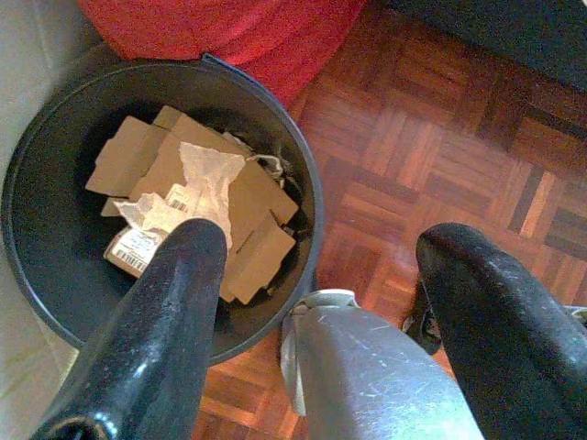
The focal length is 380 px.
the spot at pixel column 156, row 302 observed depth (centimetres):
6.4
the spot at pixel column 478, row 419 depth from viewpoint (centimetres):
7.4
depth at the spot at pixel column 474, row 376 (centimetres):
7.6
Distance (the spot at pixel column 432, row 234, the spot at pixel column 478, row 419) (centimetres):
4.3
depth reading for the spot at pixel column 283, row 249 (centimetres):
45.3
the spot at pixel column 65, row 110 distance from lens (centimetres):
34.2
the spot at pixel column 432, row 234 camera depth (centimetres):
9.6
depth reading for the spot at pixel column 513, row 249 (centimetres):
67.1
